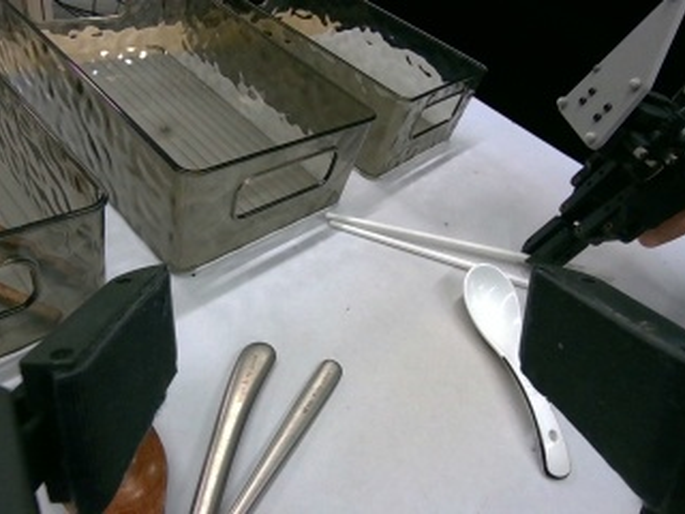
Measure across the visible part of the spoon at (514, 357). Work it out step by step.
Physical span ≈ 13.3 cm
Opposite edges: (477, 264), (561, 475)
Span in the image = √((561 - 477)² + (475 - 264)²) = 227 px
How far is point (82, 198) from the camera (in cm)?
21.2
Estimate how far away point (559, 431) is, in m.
0.254
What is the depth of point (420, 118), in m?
0.383
